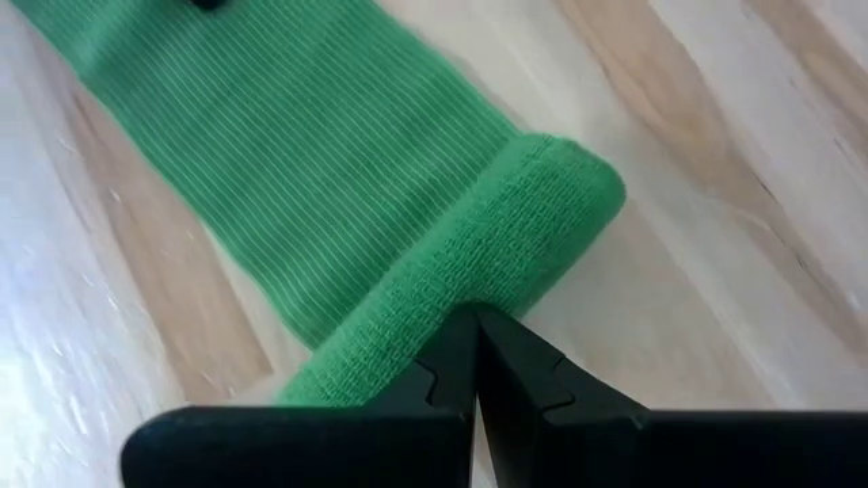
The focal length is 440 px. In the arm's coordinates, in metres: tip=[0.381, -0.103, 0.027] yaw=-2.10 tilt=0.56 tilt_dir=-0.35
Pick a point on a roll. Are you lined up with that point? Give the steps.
Roll: at (502, 244)
Spot straight below the gripper: (480, 327)
Gap right in the image ≈ 0.007 m
Gap up in the image ≈ 0.020 m
Image right, in the arm's axes = (cos(yaw), sin(yaw)) = (cos(-2.10), sin(-2.10)) = (-0.505, -0.863)
Image up, in the arm's axes = (-sin(yaw), cos(yaw)) = (0.863, -0.505)
Move = gap right × image right + gap up × image up = 0.007 × (-0.505, -0.863) + 0.020 × (0.863, -0.505) = (0.014, -0.016) m
Target = tip + move = (0.381, -0.103) + (0.014, -0.016) = (0.395, -0.119) m
Length of the move = √(0.014² + (-0.016)²) = 0.021 m
Lined up (within 0.02 m)? 0.021 ≥ 0.02, so no
